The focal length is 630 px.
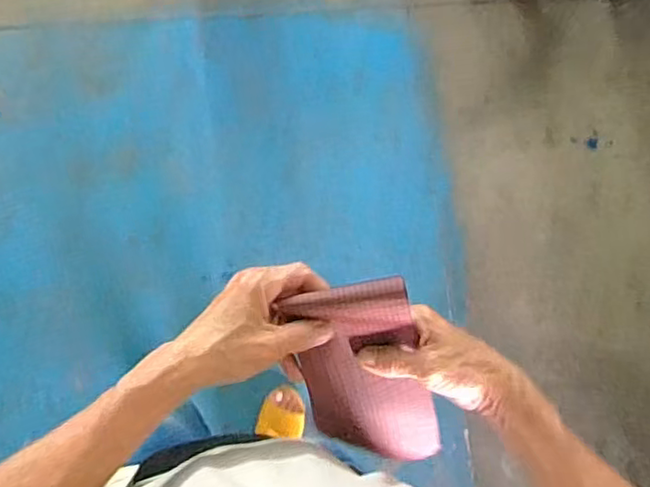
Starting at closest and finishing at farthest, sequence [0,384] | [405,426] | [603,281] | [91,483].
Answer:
[91,483] → [405,426] → [0,384] → [603,281]

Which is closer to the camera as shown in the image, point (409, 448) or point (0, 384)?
point (409, 448)

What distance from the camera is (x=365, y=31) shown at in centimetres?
141.6

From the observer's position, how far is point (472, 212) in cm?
141.4

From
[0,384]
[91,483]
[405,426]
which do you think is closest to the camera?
[91,483]

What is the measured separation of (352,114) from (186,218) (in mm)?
426

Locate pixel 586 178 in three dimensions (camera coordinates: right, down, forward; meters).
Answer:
(0.581, -0.145, 1.406)

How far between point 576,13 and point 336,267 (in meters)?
0.814

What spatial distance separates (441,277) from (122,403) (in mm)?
1043

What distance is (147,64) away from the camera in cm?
135.4

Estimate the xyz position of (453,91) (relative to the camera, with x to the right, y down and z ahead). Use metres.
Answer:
(0.300, -0.357, 1.483)

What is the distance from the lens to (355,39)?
1.412 m

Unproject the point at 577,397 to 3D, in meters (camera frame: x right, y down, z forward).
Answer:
(0.559, 0.343, 1.396)

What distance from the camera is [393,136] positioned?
4.597ft

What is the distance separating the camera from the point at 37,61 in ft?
4.313

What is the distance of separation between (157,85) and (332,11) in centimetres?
42.3

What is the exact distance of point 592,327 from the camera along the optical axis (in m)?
1.404

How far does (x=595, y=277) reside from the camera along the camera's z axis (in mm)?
1408

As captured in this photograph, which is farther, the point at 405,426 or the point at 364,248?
the point at 364,248

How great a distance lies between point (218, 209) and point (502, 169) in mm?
637

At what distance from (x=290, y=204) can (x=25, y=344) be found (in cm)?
62.2

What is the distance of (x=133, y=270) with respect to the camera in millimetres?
1344

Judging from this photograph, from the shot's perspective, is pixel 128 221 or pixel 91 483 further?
pixel 128 221
